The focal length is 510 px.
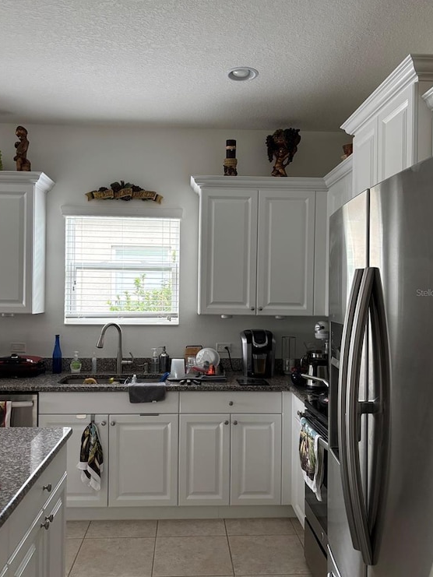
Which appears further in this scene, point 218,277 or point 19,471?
point 218,277

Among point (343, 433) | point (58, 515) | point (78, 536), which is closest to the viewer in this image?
point (343, 433)

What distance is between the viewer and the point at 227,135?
4035mm

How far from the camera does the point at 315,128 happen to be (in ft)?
13.1

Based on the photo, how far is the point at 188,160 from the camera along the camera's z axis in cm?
402

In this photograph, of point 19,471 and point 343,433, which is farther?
point 19,471

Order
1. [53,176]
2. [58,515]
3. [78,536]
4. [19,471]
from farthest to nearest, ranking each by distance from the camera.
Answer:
[53,176]
[78,536]
[58,515]
[19,471]

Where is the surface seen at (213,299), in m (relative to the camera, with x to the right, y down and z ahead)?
(-0.02, 0.08, 3.69)

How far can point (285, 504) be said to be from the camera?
11.2 feet

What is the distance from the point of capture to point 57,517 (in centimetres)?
199

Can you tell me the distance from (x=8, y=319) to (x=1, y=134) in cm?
143

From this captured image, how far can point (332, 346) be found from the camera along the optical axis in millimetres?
1792

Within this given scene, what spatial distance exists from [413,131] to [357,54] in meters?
1.10

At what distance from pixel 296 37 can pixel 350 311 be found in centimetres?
172

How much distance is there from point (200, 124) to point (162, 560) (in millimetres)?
2980

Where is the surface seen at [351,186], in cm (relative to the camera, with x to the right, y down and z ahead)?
(84, -64, 321)

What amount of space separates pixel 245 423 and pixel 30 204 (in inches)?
84.3

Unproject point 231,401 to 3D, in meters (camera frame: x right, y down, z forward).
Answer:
(0.10, 0.75, 3.42)

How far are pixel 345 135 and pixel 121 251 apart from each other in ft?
6.55

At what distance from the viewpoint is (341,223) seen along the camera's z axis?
171cm

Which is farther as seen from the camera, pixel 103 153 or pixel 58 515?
pixel 103 153

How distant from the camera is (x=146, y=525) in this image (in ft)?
11.0

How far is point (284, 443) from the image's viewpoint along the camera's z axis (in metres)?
3.44
